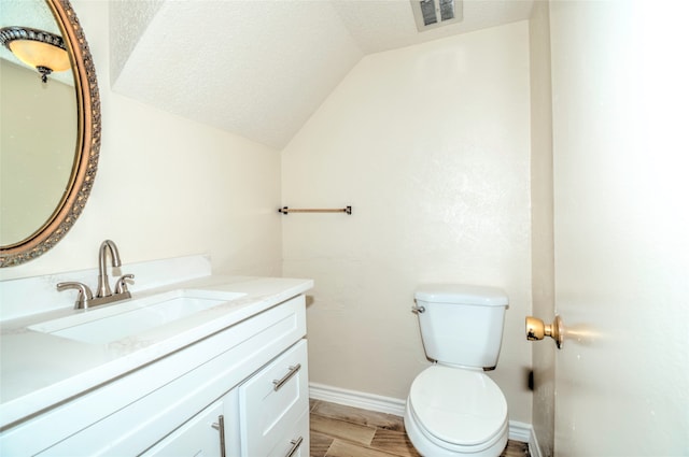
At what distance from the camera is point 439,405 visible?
1229 mm

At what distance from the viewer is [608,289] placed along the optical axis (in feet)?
1.42

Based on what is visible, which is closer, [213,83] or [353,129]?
[213,83]

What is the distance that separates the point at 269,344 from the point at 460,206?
1241mm

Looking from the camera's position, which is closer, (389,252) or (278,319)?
(278,319)

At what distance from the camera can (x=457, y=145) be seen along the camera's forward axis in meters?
1.74

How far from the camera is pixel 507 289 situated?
1650 millimetres

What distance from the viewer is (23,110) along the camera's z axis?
2.84ft

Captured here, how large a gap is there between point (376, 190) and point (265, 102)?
79 cm

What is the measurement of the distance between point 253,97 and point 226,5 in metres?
0.47

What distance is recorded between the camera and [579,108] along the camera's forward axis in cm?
55

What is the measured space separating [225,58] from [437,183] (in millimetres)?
1216

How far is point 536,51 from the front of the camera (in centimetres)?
146

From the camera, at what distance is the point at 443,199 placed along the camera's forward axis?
1764 mm

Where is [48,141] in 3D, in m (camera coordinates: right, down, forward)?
(-0.87, -0.26, 0.92)

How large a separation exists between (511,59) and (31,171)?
2048mm

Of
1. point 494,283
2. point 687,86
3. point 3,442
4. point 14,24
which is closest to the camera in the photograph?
point 687,86

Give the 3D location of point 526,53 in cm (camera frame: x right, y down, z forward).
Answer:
(94, -90, 161)

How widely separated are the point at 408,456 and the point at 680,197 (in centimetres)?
175

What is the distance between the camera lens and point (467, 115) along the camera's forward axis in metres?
1.71

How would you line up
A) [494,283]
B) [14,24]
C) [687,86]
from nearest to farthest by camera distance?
[687,86] < [14,24] < [494,283]

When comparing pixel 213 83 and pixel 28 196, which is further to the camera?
pixel 213 83

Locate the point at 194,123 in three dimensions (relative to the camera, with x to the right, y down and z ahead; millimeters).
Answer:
(-682, -479, 1414)
